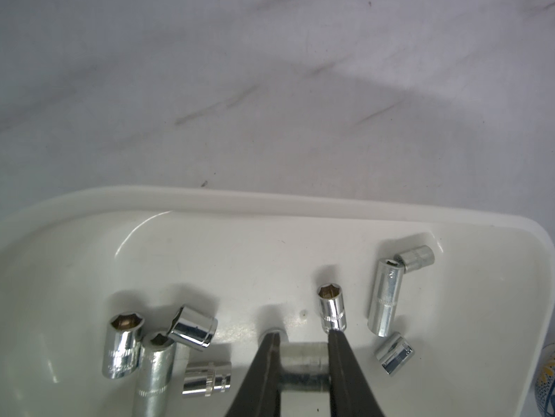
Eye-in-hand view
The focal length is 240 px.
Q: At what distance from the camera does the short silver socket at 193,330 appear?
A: 12.7 centimeters
